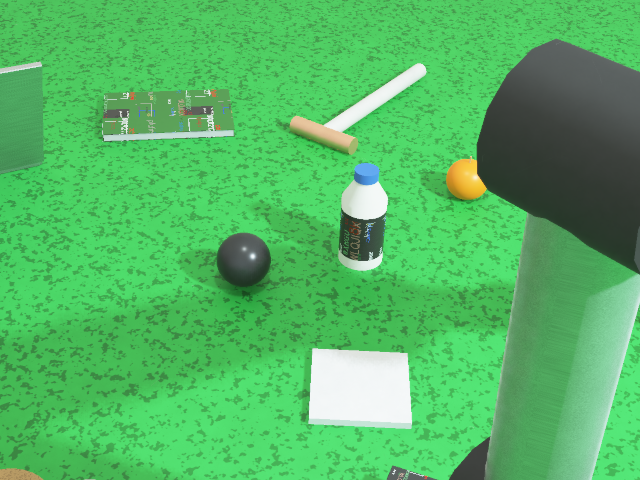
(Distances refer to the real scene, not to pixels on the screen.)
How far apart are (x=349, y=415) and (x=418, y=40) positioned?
3.234 feet

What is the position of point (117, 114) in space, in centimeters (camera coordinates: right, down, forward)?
(-31.6, -19.6, 149.5)

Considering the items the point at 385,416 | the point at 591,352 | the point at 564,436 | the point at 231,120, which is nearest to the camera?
the point at 591,352

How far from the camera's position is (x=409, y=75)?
5.322ft

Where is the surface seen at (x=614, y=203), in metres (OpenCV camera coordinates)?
(0.149, -0.018, 0.483)

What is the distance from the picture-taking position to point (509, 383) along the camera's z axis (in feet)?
2.066

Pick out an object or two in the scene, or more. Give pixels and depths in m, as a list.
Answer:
- tile [360, 389]: 1.031 m
- bottle [363, 220]: 1.171 m

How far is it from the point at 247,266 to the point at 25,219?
34.3cm

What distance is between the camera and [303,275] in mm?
1203

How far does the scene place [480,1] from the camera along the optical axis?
1.967 m

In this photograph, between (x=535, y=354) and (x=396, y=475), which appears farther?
(x=396, y=475)

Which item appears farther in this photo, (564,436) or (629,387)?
(629,387)

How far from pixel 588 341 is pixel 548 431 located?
0.083 metres

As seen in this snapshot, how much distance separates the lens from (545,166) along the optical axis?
508 mm

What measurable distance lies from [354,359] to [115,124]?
0.617 meters

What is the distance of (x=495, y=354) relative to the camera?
1097mm

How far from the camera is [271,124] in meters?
1.515

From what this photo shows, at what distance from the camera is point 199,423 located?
3.261ft
